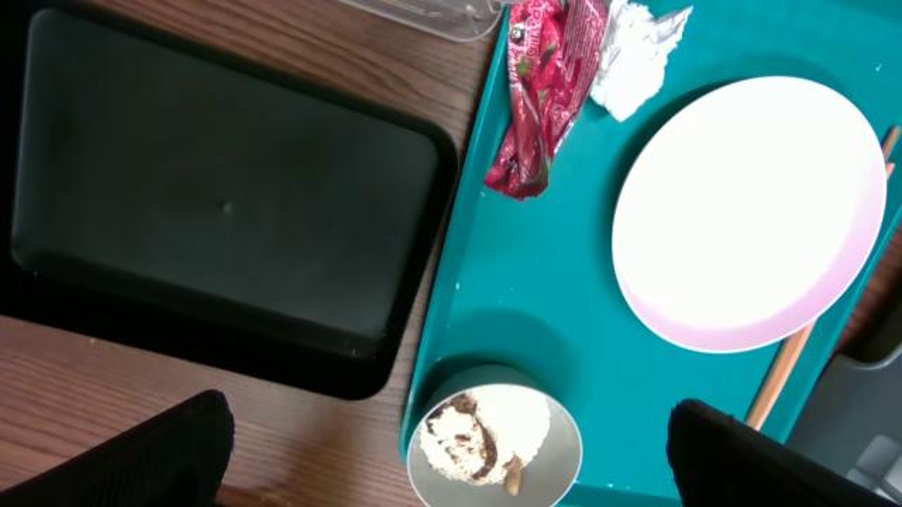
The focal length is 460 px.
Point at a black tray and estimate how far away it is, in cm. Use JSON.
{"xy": [227, 196], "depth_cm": 29.6}
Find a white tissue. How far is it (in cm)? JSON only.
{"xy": [640, 40], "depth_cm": 24.9}
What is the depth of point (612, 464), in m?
0.379
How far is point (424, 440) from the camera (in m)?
0.334
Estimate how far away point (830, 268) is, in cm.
32.8
